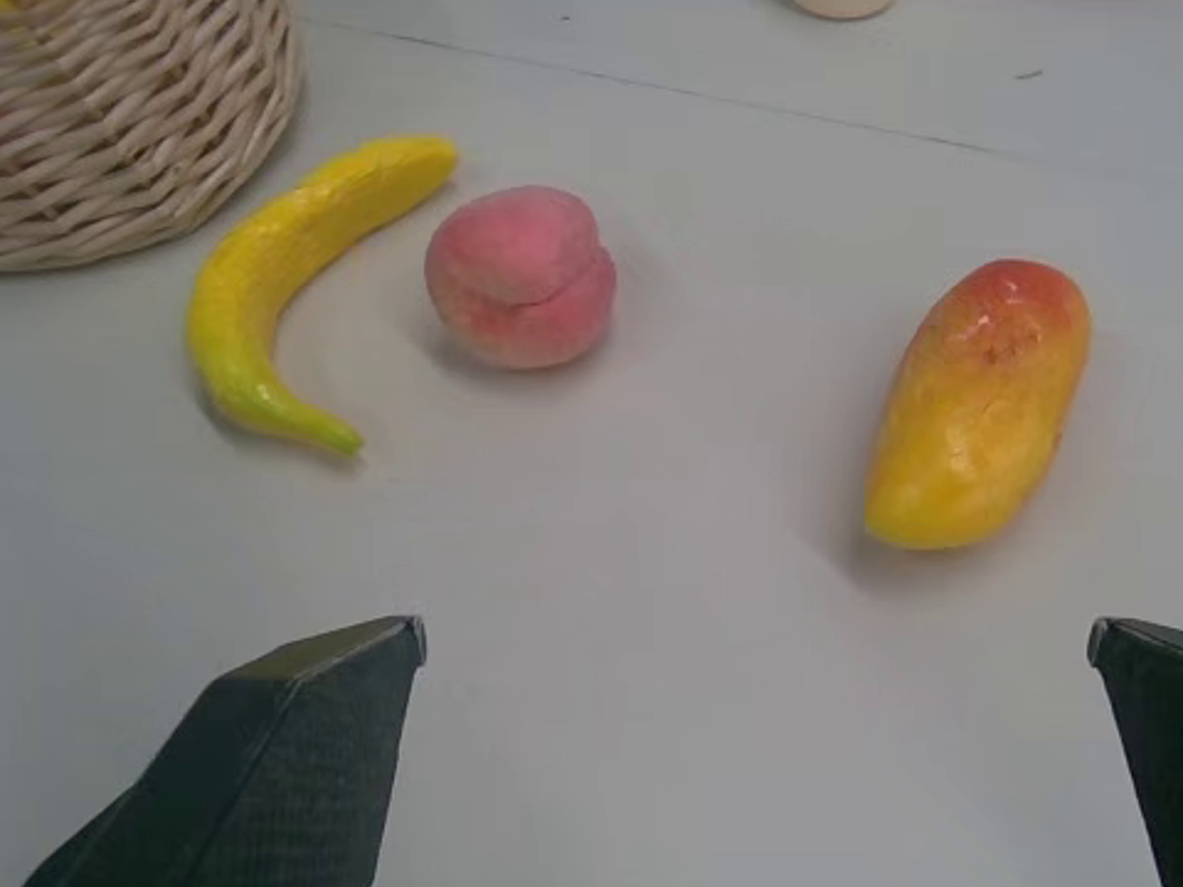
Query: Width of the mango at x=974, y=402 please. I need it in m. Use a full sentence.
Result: The estimated width of the mango at x=974, y=402 is 0.050 meters.
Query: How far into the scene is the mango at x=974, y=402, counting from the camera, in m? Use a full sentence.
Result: Measured from the camera, the mango at x=974, y=402 is 0.265 meters away.
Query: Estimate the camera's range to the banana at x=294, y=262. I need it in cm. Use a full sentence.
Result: From where the picture was taken, the banana at x=294, y=262 is about 34.4 centimeters away.
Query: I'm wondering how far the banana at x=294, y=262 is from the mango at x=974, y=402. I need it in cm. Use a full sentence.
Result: As the crow flies, the mango at x=974, y=402 to the banana at x=294, y=262 is 24.1 centimeters.
